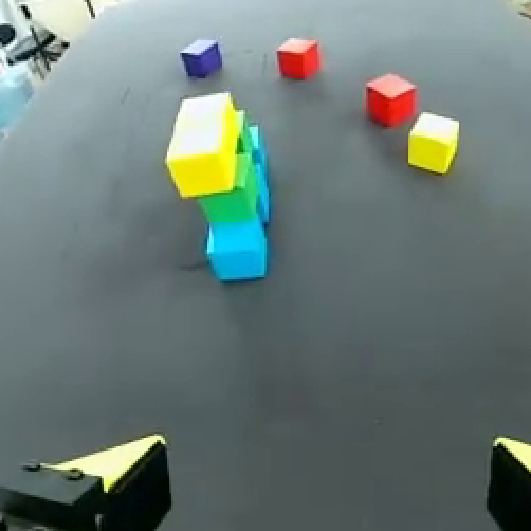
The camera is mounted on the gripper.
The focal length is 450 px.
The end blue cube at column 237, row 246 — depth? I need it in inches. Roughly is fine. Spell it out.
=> ten inches
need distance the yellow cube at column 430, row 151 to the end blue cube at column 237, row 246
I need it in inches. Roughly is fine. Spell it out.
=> six inches
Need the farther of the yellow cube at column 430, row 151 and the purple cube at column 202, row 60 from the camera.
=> the purple cube
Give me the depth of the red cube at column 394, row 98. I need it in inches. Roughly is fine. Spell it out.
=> thirteen inches
